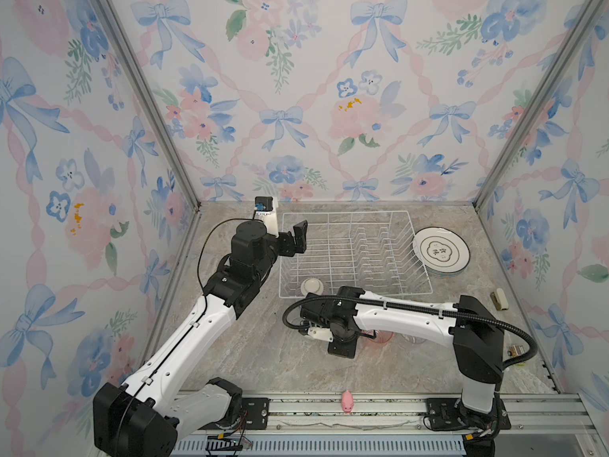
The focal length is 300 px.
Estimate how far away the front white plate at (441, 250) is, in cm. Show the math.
Physical size ≈ 19.4 cm
Endpoints: (414, 250), (468, 250)
Size in the image = 468 − 414 = 54 px
Depth = focal length × physical size / size in the image = 300 × 19.4 / 54 = 107.8 cm
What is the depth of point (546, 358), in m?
0.895
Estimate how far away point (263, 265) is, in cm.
59.8
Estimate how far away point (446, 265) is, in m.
1.005
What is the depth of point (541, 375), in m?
0.819
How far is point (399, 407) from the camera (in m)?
0.773
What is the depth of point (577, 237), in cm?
78.9
